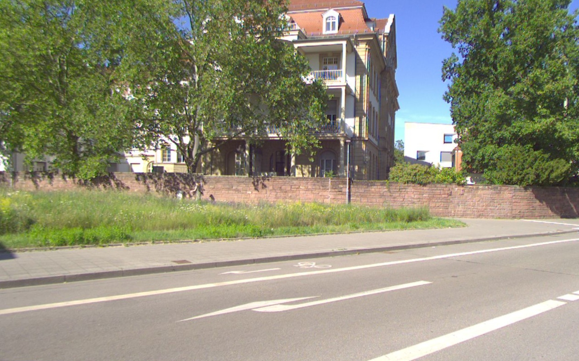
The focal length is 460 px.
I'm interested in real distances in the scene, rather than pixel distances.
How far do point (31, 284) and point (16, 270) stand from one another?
29.9 inches

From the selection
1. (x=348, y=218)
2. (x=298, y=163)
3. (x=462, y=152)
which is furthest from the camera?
(x=462, y=152)

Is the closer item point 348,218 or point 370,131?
point 348,218

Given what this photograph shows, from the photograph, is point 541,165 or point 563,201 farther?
point 563,201

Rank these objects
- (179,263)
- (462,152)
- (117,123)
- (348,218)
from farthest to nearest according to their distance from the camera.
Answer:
1. (462,152)
2. (117,123)
3. (348,218)
4. (179,263)

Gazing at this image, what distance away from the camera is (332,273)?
9023mm

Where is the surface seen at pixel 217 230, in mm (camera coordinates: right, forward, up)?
(-2122, 13587, -1438)

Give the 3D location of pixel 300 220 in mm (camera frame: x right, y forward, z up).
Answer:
(449, 17739, -1500)

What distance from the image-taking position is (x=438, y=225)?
797 inches

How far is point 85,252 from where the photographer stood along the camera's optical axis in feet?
33.5

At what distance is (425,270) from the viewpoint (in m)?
9.50

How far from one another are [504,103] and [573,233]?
14527mm

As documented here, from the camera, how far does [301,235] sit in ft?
49.0

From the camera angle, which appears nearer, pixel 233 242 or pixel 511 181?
pixel 233 242

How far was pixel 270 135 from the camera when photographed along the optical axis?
41.6m

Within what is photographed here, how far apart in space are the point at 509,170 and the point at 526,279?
82.2ft

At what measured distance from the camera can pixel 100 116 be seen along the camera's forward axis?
29610 millimetres

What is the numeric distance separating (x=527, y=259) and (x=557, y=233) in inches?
447

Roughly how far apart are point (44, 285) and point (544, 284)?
28.2 ft

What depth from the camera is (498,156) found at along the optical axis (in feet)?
107

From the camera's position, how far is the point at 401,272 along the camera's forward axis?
9271 millimetres

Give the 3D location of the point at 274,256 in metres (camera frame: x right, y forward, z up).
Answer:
(-0.35, 10.94, -1.75)

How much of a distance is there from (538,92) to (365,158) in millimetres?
15157
